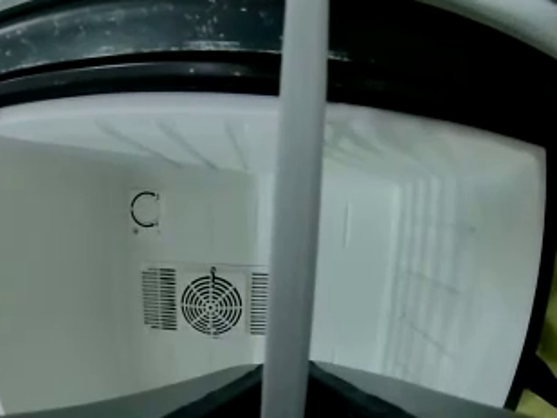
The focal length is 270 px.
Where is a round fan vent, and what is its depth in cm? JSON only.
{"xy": [211, 301], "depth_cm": 27.8}
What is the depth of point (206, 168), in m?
0.264
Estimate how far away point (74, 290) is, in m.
0.226
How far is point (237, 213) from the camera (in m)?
0.272
